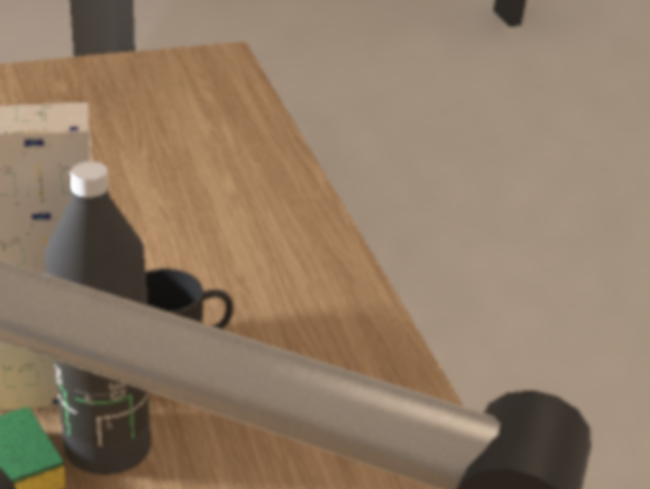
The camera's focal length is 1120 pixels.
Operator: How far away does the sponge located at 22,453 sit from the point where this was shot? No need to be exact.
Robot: 1029 mm
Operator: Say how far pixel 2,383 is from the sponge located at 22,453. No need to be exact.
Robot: 106 mm
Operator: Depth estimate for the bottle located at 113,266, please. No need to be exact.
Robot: 940 mm
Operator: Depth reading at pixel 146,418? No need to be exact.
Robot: 1062 mm
